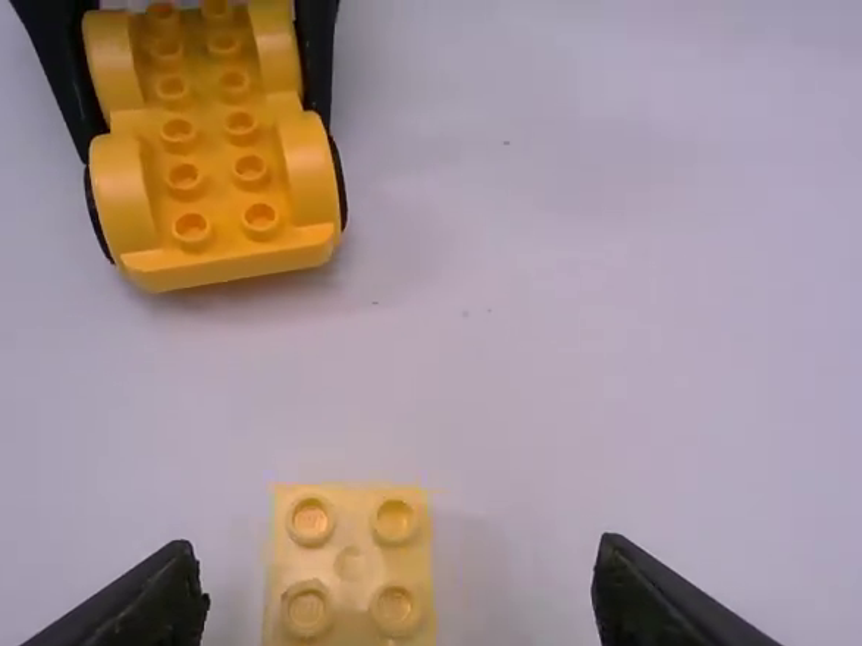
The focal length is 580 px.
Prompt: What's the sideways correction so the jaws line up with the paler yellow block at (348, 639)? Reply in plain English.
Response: Best guess: 0.9 cm to the left.

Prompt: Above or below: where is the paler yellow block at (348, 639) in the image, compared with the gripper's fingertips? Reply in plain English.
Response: The paler yellow block at (348, 639) appears below the gripper's fingertips in the image.

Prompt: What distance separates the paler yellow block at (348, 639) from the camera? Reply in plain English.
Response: Roughly 10.2 cm from the viewpoint.

